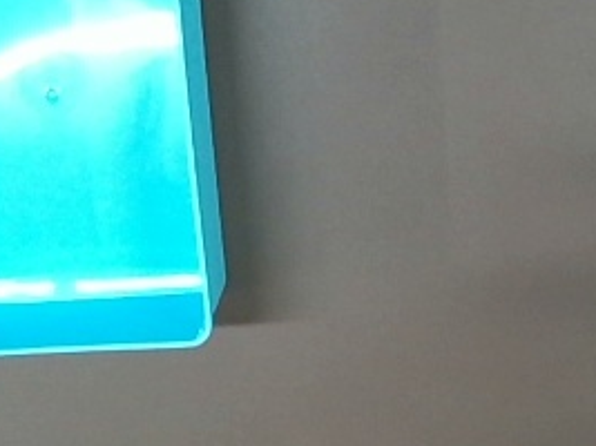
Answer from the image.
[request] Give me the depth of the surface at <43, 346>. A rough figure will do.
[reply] 56 cm
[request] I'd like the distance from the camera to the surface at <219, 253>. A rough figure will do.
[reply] 61 cm
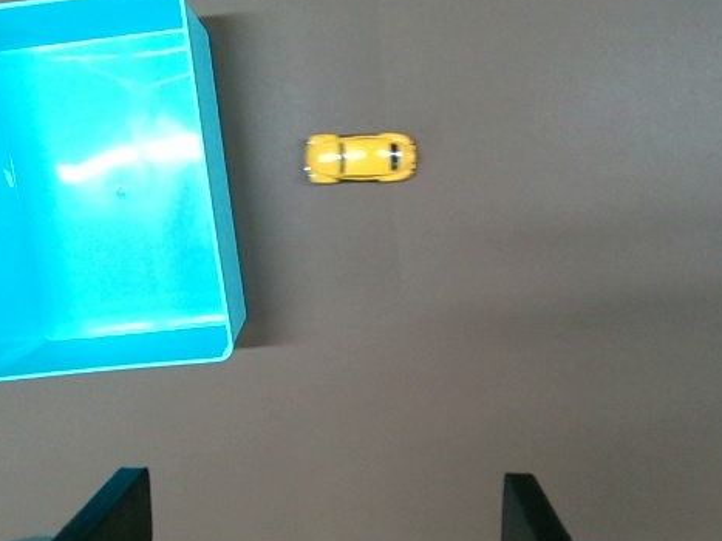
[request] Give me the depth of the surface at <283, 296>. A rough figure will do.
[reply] 63 cm
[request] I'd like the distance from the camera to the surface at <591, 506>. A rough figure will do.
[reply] 65 cm
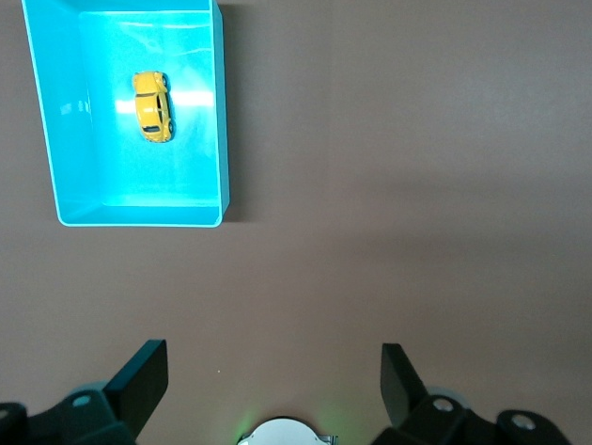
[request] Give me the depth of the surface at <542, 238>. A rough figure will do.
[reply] 62 cm
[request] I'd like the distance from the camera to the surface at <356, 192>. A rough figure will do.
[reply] 61 cm
